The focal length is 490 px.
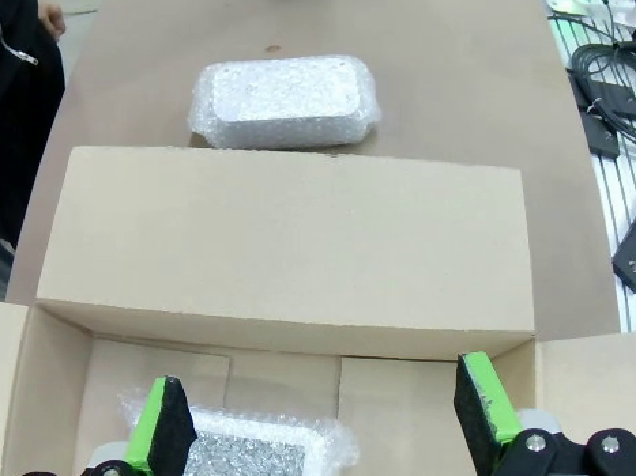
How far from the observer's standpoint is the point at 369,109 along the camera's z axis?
443 mm

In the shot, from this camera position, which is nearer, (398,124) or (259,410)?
(259,410)

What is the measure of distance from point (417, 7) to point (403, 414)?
467 mm

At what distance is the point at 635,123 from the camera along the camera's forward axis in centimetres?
68.5

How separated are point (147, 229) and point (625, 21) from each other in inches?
37.23

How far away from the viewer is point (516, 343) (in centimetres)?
32.1

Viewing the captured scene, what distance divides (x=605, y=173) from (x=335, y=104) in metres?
0.466

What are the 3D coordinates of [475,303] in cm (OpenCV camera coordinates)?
(10.3, 4.3, 30.7)

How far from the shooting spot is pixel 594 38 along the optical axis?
0.756 meters

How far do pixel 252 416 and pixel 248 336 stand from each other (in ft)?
0.192

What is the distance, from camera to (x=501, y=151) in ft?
1.579

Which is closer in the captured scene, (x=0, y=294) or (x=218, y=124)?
(x=218, y=124)

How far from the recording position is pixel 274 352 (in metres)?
0.393

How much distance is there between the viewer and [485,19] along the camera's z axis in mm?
557

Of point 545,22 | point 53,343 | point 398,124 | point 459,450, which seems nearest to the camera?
point 53,343

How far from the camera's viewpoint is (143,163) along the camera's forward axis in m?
0.338

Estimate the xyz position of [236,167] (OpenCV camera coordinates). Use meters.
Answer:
(-0.057, -0.049, 0.337)

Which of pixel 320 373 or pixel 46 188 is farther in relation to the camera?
pixel 46 188

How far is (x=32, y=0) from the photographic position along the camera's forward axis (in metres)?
0.558

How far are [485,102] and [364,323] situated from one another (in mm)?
323

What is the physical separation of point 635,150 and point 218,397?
70.4cm

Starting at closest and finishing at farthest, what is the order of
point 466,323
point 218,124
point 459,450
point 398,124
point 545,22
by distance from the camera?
point 466,323 < point 459,450 < point 218,124 < point 398,124 < point 545,22

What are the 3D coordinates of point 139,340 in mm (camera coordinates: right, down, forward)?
(-149, 87, 390)
